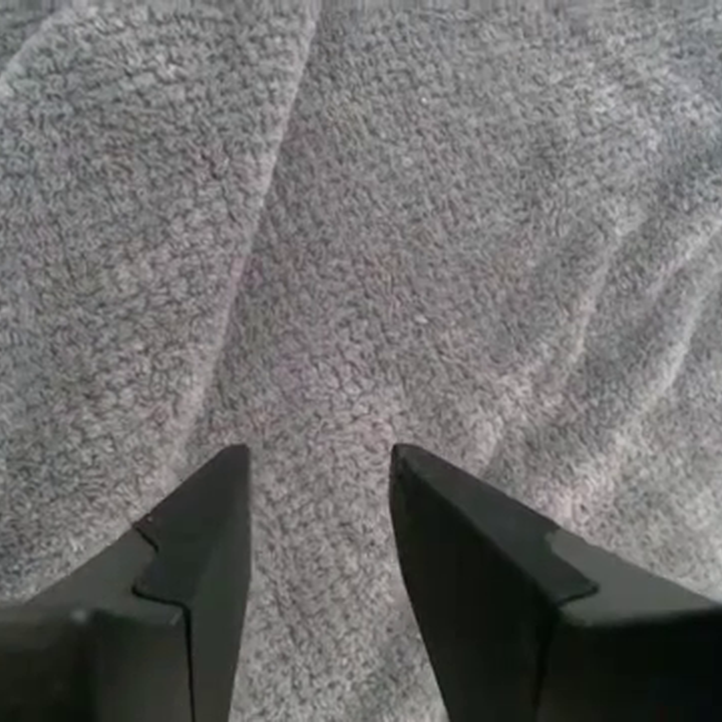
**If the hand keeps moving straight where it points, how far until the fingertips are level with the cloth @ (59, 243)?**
124 mm

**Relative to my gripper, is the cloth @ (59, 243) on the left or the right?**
Left

